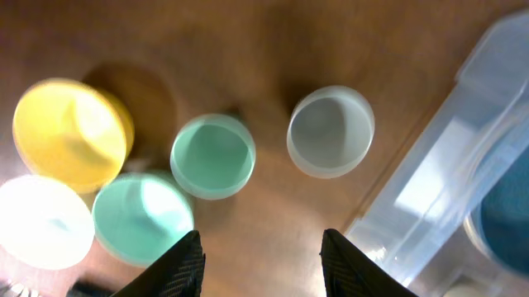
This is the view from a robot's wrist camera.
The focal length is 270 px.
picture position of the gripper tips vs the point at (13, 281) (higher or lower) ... higher
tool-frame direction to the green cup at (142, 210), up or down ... down
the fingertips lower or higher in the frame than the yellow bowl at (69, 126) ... lower
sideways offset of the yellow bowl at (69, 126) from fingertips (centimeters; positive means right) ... -24.2
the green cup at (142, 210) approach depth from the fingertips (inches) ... 8.5
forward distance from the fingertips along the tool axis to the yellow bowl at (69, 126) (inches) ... 9.2
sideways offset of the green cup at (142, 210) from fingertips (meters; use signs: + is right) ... -0.166
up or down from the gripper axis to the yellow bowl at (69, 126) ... down
